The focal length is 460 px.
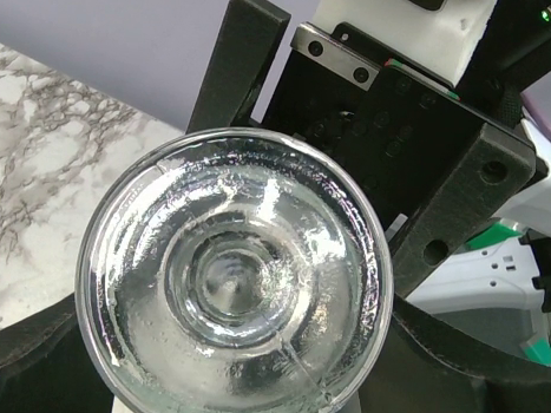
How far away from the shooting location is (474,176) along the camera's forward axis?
0.153m

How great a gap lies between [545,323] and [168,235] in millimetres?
947

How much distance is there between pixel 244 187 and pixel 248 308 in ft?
0.073

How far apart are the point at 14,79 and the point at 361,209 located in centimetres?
71.6

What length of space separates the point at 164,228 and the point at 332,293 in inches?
1.29

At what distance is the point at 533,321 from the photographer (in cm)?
83.8

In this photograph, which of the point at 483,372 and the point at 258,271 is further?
the point at 258,271

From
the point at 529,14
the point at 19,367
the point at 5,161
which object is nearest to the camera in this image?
the point at 19,367

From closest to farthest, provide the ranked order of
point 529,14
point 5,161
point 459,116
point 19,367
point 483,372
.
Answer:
1. point 483,372
2. point 19,367
3. point 459,116
4. point 529,14
5. point 5,161

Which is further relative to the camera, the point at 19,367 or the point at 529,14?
the point at 529,14

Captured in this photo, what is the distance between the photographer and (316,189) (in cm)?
8.7

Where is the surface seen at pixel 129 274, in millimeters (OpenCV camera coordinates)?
(-27, 12, 84)

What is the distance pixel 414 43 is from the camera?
0.167 metres

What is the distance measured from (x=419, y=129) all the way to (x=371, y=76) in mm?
27

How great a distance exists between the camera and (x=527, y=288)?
1.464 ft

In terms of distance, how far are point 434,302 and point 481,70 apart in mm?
321

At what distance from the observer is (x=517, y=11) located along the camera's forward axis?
19.5 cm

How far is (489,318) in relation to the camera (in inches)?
31.22

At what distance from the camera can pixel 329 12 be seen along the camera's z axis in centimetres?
17.4

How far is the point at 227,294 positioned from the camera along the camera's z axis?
83 mm

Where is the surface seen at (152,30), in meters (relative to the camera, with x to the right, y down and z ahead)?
(-0.175, -0.251, 0.657)

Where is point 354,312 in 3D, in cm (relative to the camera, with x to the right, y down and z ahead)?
(1.4, 1.9, 8.4)

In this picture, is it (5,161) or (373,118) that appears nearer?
(373,118)
